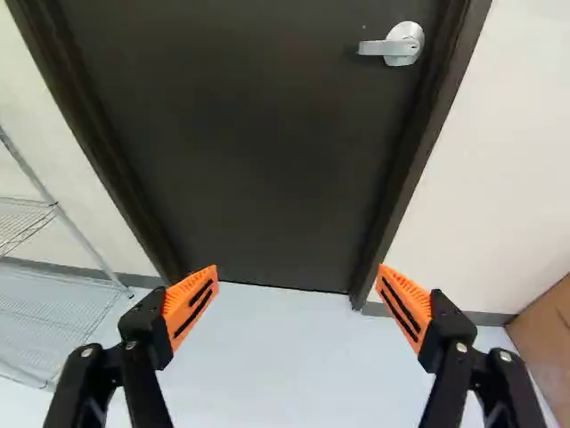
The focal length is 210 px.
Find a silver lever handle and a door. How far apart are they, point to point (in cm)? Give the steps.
Silver lever handle: pixel (393, 45), depth ≈ 45.7 cm
Door: pixel (249, 152), depth ≈ 67.2 cm
Difference in the image plane ≈ 39.2 cm
Depth difference = 67.2 - 45.7 = 21.5 cm
Straight-line distance = √(difference in the image plane² + depth difference²) = √(39.2² + 21.5²) = 44.7 cm
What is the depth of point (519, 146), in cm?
50.0
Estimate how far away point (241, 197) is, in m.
0.78
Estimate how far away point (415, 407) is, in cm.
75.9
